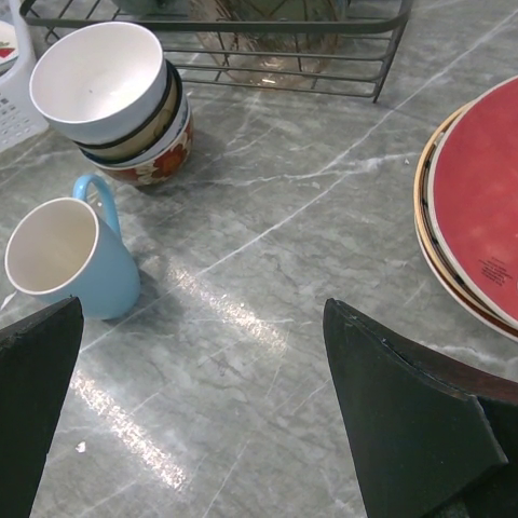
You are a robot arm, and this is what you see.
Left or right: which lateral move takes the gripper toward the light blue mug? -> left
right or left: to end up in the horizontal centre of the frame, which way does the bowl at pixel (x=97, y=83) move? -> right
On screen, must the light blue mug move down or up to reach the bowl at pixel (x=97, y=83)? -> up
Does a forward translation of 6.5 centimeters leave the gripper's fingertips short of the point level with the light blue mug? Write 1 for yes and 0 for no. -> 1
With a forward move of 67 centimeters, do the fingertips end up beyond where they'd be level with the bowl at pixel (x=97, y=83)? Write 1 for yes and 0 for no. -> 1
